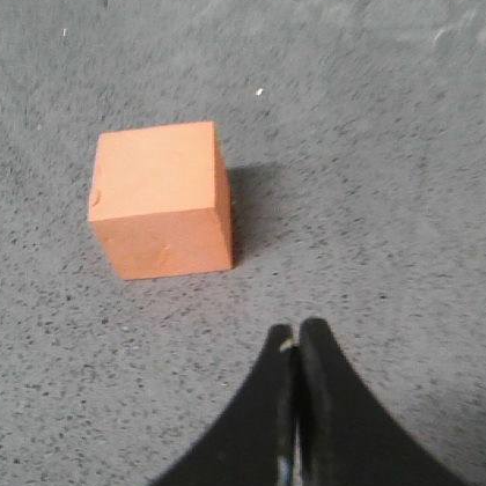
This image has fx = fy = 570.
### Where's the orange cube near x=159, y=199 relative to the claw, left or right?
Left

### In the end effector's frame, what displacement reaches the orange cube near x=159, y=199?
Left: 0.071 m, down: 0.022 m, forward: 0.165 m

